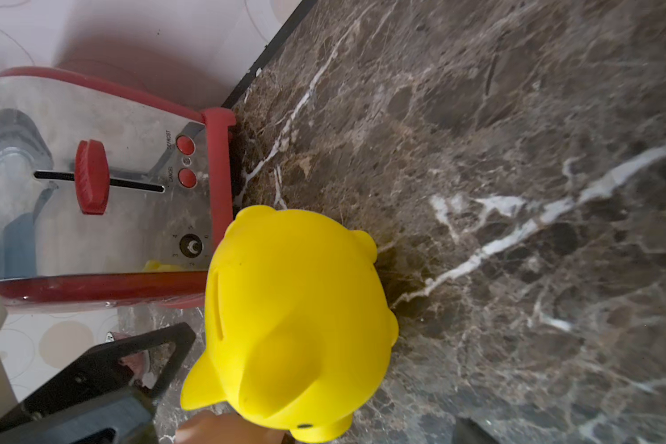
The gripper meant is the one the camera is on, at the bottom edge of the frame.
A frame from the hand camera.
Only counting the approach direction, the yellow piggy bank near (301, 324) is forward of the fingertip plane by 4.3 centimetres.
